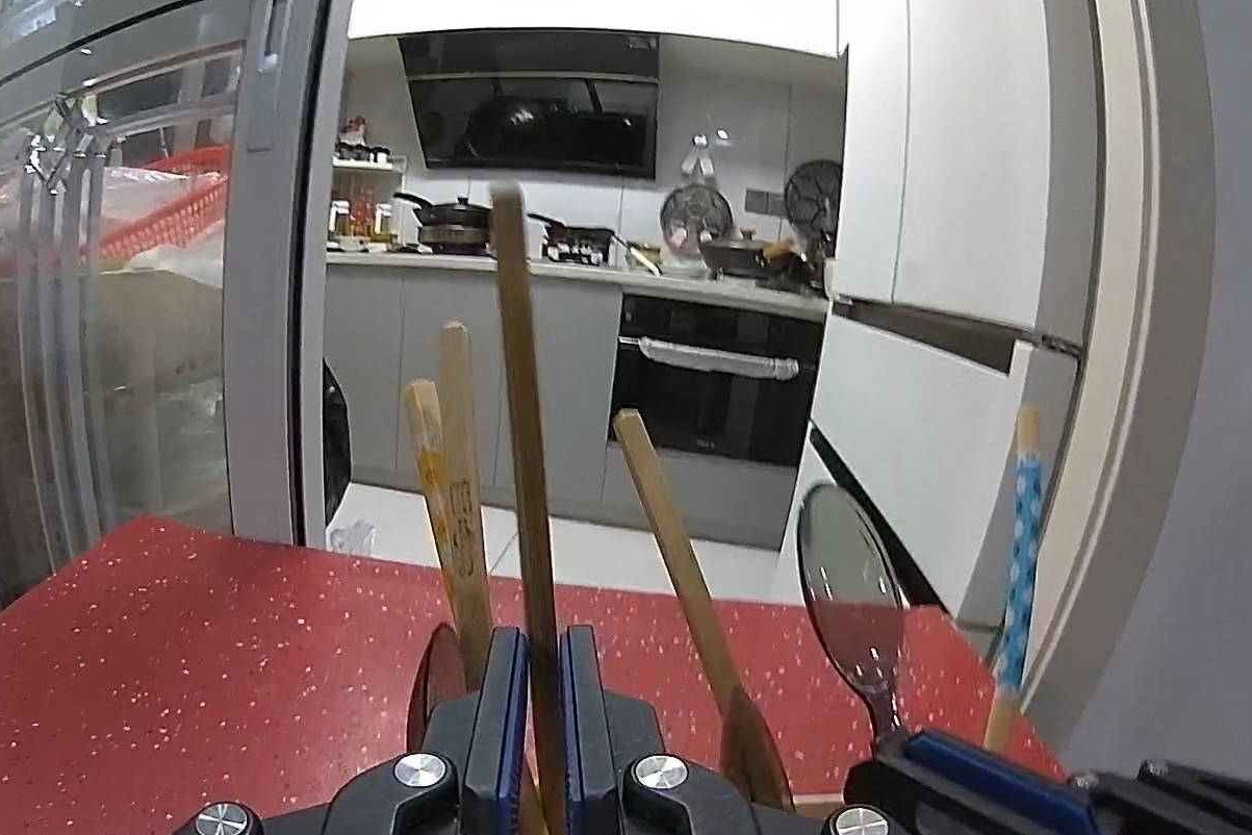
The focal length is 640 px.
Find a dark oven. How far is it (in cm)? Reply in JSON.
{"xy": [715, 381], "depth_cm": 178.9}
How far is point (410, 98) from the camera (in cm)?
210.4
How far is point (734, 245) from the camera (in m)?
1.778
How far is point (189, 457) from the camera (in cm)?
67.4
